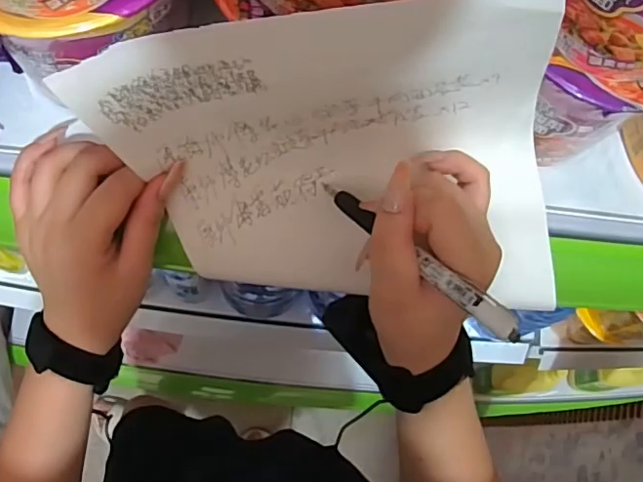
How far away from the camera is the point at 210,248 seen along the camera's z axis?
0.342 meters

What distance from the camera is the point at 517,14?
0.206m

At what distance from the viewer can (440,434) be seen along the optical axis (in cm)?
34.9

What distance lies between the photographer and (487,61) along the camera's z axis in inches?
9.83

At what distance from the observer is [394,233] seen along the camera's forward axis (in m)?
0.276

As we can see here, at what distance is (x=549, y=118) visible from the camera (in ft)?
0.993

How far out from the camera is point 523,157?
330 mm

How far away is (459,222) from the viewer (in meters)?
0.269

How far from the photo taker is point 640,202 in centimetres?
37.5

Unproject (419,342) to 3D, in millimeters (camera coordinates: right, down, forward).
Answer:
(52, 54, 309)
